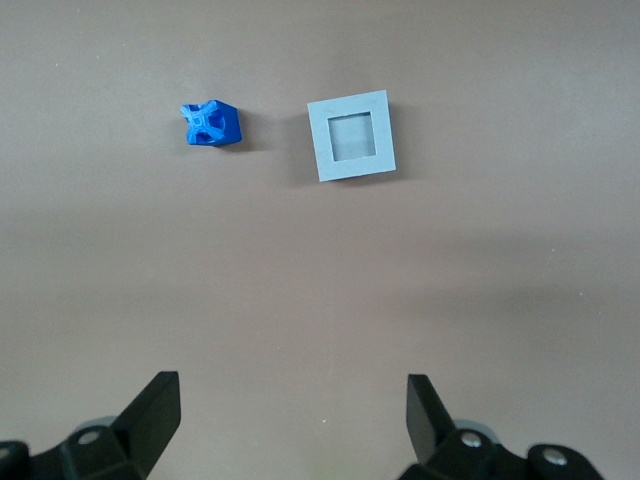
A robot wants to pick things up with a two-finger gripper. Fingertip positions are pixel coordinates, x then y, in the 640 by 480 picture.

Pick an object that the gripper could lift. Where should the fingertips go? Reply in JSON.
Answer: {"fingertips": [[204, 97], [207, 150]]}

